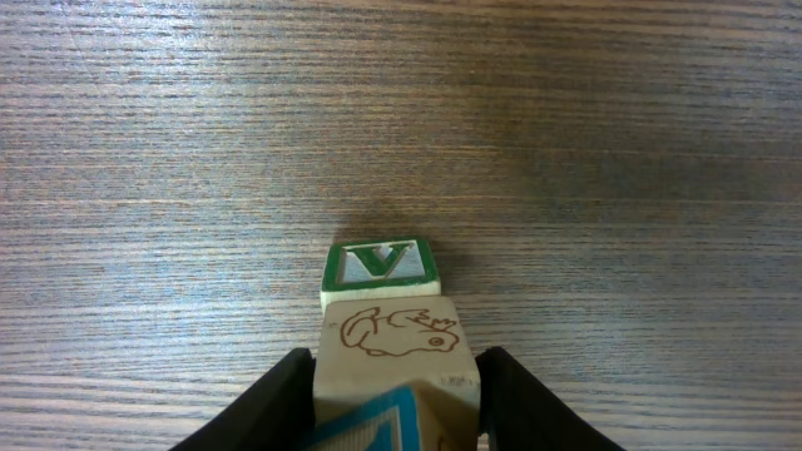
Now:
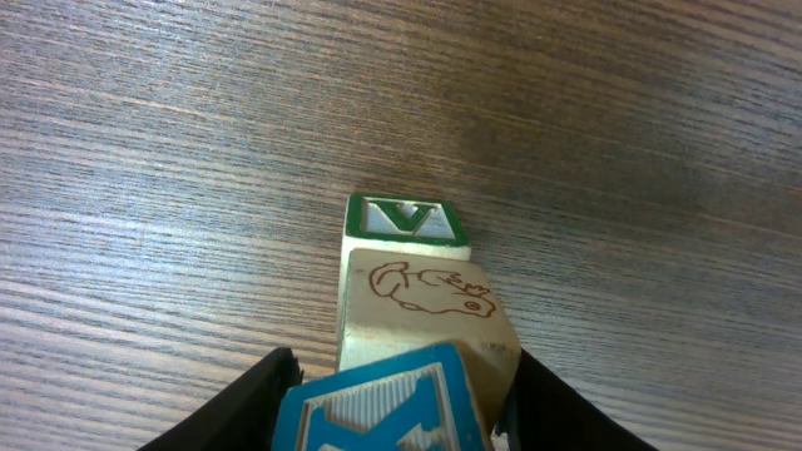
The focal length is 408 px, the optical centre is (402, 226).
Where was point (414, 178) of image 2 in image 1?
[386, 220]
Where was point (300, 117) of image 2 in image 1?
[270, 186]
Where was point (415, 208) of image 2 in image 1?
[390, 249]
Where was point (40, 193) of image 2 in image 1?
[63, 294]
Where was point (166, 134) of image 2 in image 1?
[158, 224]
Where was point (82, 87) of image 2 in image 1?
[81, 198]
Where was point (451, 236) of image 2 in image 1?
[422, 272]
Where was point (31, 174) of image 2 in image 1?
[53, 280]
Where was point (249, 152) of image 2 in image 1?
[233, 225]
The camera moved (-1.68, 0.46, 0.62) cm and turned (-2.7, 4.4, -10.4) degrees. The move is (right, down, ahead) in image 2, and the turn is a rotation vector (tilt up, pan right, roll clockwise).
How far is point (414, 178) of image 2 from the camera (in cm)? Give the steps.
Match in image 1: (386, 220)
Lens distortion: small
Corrected for the turn = (386, 220) rotated by (2.7, -4.4, 10.4) degrees = (358, 195)
Parallax in x = 358 - 414 = -56 px
Pixels from centre = 358 - 402 = -44 px
Depth = (focal length · move right - pixels from centre · move ahead) / parallax = (408 · (-1.68) - (-44) · 0.62) / (-56) = (-685.44 - (-27.28)) / (-56) = -658.16 / (-56) = 11.8 cm
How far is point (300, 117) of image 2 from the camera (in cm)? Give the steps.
Match in image 1: (270, 186)
Lens distortion: small
Corrected for the turn = (270, 186) rotated by (2.7, -4.4, 10.4) degrees = (245, 138)
Parallax in x = 245 - 300 = -55 px
Pixels from centre = 245 - 402 = -157 px
Depth = (focal length · move right - pixels from centre · move ahead) / parallax = (408 · (-1.68) - (-157) · 0.62) / (-55) = (-685.44 - (-97.34)) / (-55) = -588.1 / (-55) = 10.7 cm
